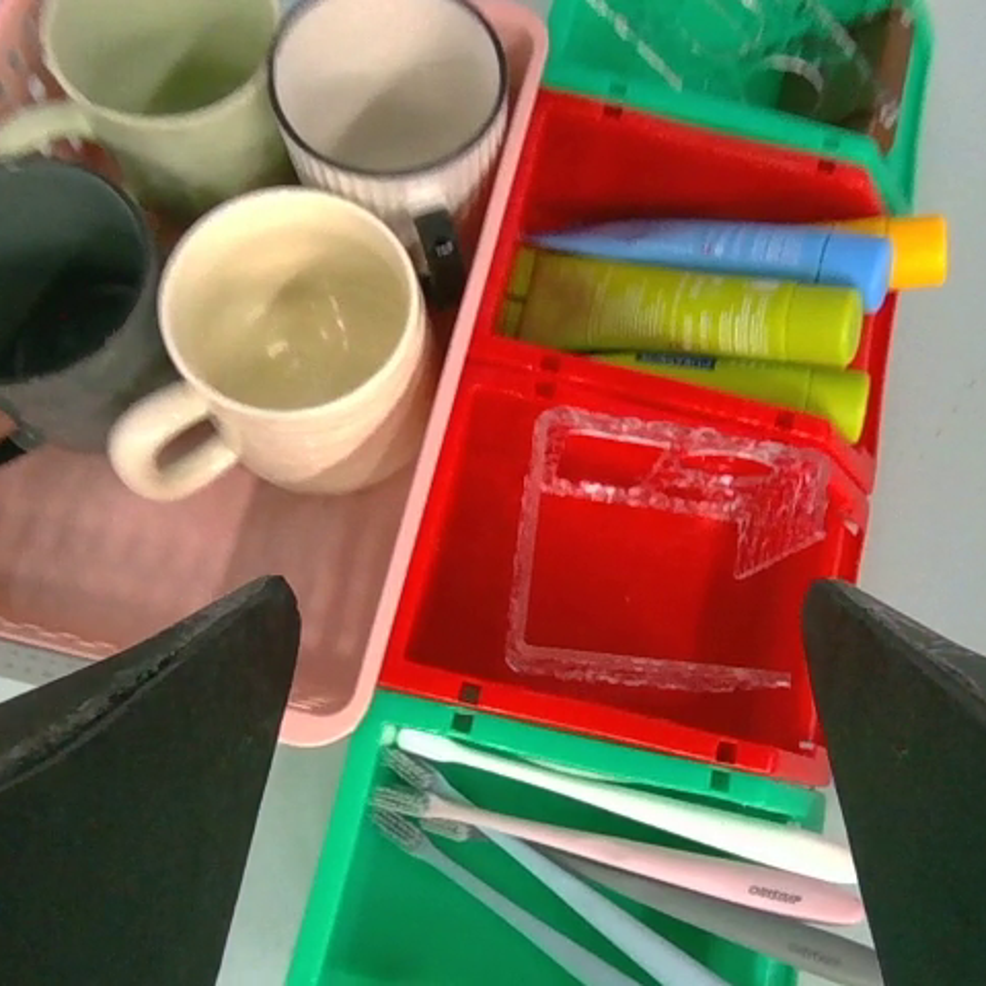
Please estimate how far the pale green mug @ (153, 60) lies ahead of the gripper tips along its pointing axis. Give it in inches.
11.7

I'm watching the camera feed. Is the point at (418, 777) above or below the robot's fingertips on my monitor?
below

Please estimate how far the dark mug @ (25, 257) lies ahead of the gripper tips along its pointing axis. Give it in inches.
8.6

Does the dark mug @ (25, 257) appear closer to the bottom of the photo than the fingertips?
no

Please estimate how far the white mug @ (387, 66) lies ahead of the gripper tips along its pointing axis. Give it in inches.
10.8

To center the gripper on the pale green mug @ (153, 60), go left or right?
left

